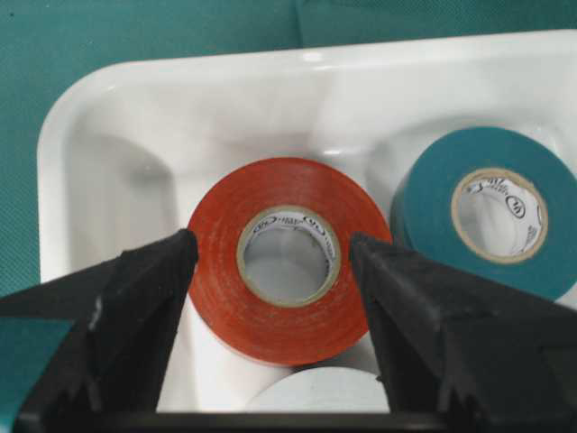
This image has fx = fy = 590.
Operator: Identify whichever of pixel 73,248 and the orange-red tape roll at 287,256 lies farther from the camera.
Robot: The orange-red tape roll at 287,256.
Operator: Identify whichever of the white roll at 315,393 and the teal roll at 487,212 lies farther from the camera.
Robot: The teal roll.
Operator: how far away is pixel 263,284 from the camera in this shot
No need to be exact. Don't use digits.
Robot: Nine inches.
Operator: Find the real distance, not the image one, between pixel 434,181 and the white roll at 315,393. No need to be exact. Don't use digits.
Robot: Three inches.
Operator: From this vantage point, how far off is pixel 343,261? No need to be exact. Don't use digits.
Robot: Eight inches.
